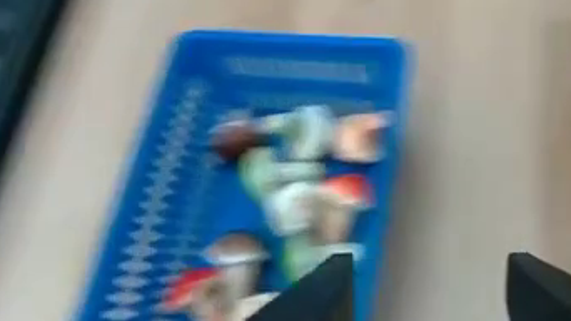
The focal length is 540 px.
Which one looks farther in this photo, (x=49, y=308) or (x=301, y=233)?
(x=49, y=308)

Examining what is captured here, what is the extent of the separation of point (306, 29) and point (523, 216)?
164 mm

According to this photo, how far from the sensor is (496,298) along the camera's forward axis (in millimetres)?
226

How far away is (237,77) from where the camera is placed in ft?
0.928

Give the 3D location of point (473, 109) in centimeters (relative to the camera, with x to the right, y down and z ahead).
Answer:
(9.6, -2.6, 26.6)

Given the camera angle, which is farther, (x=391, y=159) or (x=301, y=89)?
(x=301, y=89)

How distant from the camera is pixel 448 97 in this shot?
0.274 metres

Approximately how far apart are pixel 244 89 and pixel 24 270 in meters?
0.153

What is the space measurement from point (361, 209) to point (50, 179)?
189mm

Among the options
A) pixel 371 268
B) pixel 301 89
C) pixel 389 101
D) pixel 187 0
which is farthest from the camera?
pixel 187 0

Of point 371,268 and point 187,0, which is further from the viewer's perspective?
point 187,0

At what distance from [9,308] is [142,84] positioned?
0.460 feet

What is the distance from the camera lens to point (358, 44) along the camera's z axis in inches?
9.38

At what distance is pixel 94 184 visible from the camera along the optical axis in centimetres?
32.3

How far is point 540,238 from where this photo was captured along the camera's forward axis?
0.230 meters

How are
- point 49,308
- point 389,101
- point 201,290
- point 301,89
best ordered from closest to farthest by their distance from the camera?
point 389,101, point 201,290, point 301,89, point 49,308

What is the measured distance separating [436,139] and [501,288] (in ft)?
0.265

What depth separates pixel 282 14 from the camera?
13.04 inches

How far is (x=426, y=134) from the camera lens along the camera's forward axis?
269 mm

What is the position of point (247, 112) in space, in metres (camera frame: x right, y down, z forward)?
(-0.018, -0.024, 0.284)

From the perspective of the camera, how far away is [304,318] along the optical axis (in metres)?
0.076

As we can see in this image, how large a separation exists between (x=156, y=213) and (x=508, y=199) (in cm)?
16.2

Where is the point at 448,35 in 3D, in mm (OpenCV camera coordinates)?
(89, -68, 289)
